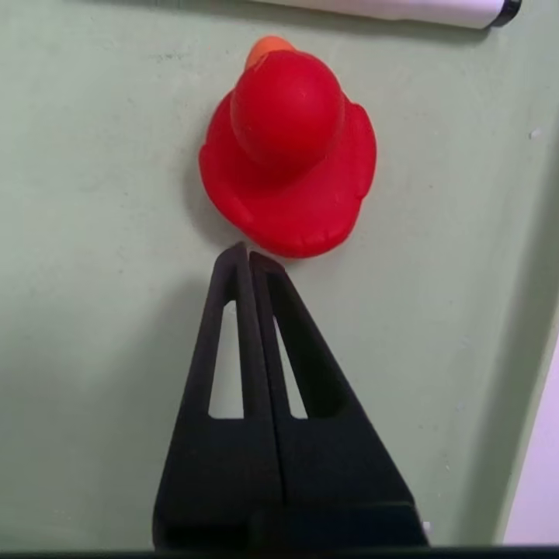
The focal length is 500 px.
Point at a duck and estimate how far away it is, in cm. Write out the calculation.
Position in the image: (288, 151)
Edge pixels: (246, 236), (336, 77)
Span in the image = √((336 - 246)² + (236 - 77)²) = 183 px
True span ≈ 4.3 cm
Depth = focal length · true span / span in the image = 500 · 4.3 / 183 = 11.7 cm
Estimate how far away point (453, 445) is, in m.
0.15
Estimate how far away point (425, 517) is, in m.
0.15
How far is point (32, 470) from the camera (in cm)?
15.9
